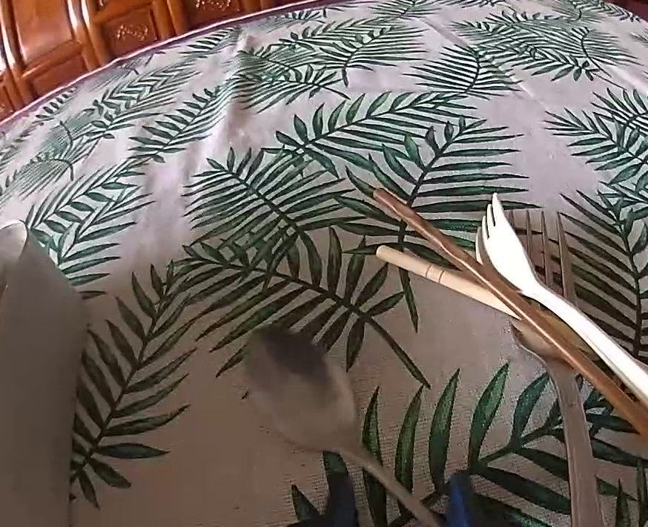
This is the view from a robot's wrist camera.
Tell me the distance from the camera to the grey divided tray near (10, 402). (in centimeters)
Roughly 12 cm

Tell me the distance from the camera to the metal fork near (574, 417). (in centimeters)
Roughly 12 cm

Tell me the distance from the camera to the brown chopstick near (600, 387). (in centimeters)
Roughly 12 cm

